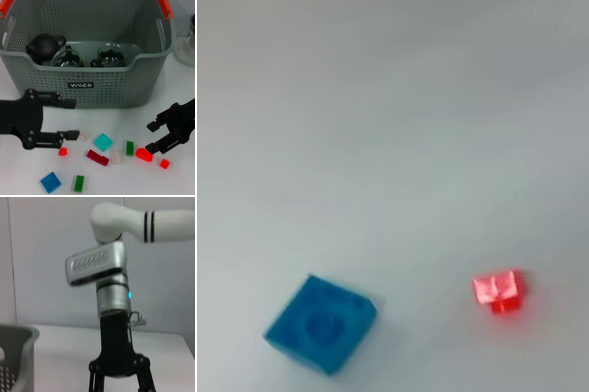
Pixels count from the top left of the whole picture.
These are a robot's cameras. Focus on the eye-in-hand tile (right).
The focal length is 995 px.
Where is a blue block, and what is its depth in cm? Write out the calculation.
Position in the image: (319, 322)
Edge pixels: (298, 361), (346, 288)
Size in pixels = sqrt((346 - 298)**2 + (361 - 288)**2) = 87 px
Actual size ~ 3.3 cm
Depth = focal length * actual size / size in pixels = 995 * 3.3 / 87 = 37.7 cm
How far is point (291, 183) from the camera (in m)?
0.436
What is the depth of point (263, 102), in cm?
47.6
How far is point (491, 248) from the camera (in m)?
0.373
